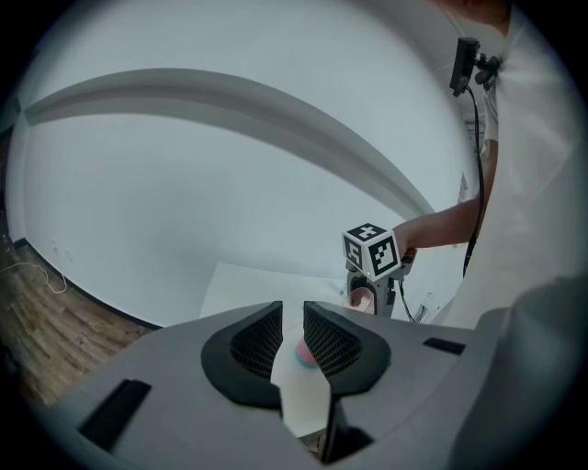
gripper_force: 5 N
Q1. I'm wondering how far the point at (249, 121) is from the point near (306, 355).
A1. 84.6 centimetres.

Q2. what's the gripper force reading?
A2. The gripper force reads 5 N.

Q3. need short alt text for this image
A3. Gripper view of white table and handheld marker cube

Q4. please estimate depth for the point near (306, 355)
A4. 27.1 centimetres.

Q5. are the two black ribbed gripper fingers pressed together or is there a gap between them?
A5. There's a gap between them.

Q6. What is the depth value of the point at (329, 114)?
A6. 44.2 centimetres.

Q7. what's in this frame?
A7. A fisheye view past two black ribbed gripper fingers toward a white table with a pink and blue object on it, with a person at the right holding a device topped by a black-and-white marker cube.

